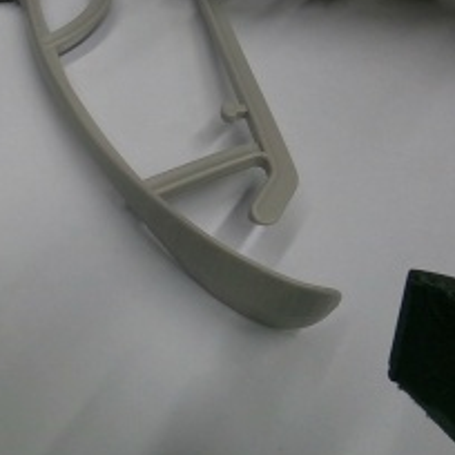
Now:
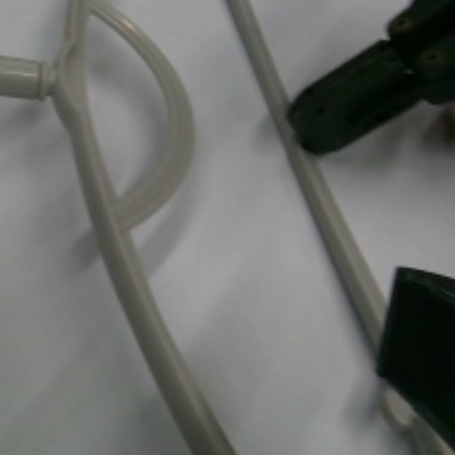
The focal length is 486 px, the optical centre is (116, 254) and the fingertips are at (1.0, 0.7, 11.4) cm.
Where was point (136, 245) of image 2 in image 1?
[72, 74]
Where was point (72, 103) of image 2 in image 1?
out of view
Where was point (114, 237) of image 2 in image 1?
[54, 66]
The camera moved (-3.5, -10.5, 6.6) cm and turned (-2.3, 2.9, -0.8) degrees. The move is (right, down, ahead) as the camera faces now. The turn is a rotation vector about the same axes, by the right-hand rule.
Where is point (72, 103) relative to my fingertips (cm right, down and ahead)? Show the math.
Same point in image 1: out of view, so can't triangulate
Depth by eye ≈ 20.2 cm
Right of the camera = (x - centre x) · depth / focal length = (72 - 116) · 20.2 / 486 = -1.8 cm
Down from the camera = (y - centre y) · depth / focal length = (103 - 254) · 20.2 / 486 = -6.3 cm
Offset = (right, down, depth) - fingertips = (-1.8, -6.3, 20.2) - (1.0, 0.7, 11.4) = (-2.8, -7.0, 8.8) cm
Between the fingers? no
